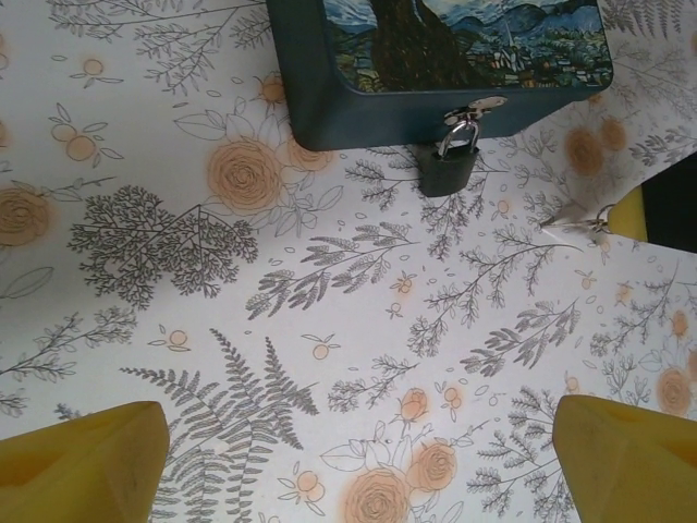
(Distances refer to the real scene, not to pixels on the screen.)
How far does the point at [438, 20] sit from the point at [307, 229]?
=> Close to 12.2 cm.
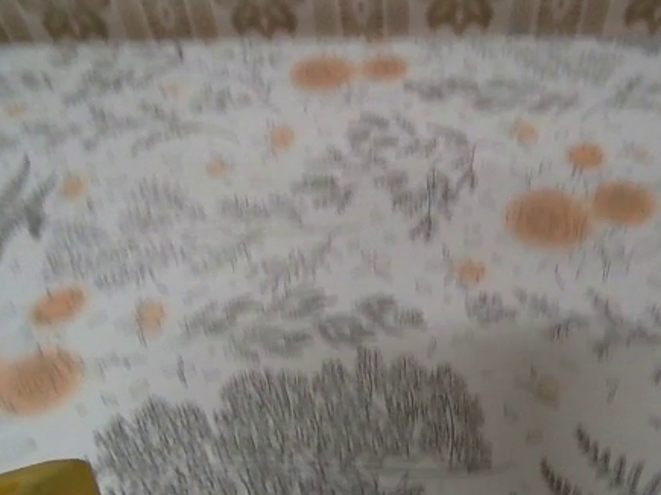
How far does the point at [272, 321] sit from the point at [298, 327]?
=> Close to 1.2 cm.
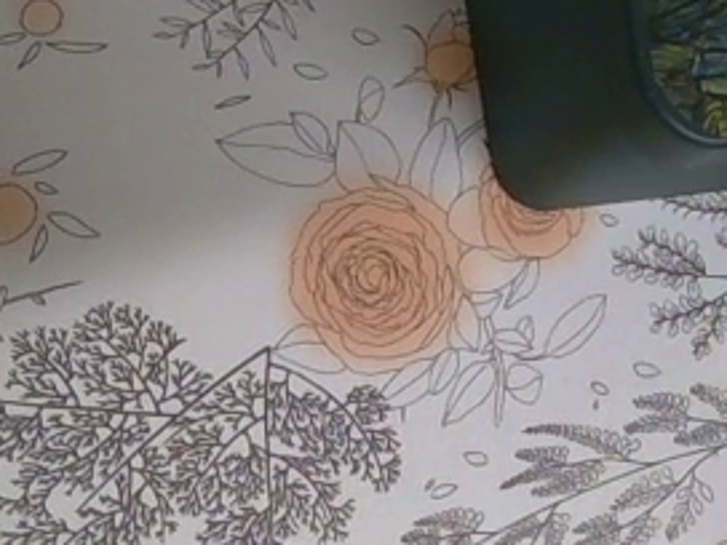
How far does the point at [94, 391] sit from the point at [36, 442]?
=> Close to 1.5 cm.
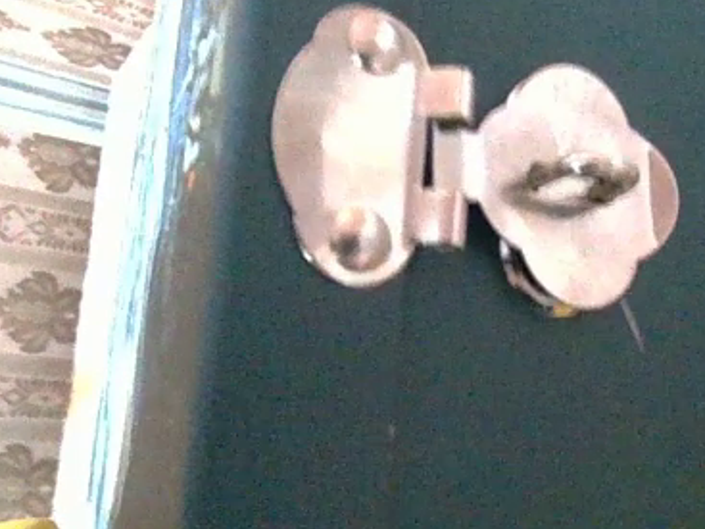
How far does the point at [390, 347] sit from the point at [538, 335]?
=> Close to 1.5 cm.
